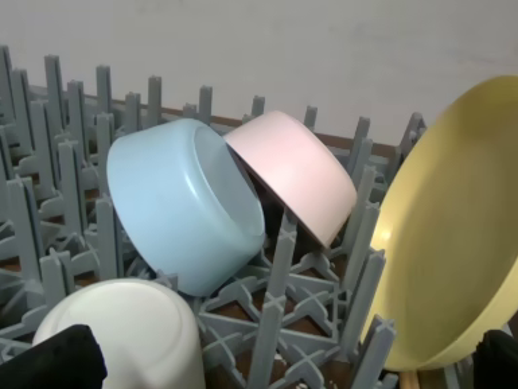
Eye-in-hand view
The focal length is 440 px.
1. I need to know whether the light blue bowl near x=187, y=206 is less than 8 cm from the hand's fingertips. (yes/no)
No
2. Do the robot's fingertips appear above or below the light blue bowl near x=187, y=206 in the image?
Below
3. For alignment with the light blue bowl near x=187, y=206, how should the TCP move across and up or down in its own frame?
5.5 cm left and 3.9 cm down
